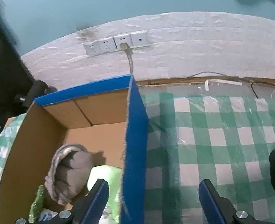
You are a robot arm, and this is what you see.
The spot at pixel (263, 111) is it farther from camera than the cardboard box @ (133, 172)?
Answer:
Yes.
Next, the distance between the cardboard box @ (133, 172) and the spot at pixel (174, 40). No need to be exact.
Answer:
About 73 cm.
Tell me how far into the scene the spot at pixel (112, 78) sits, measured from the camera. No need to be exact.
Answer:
About 26 cm.
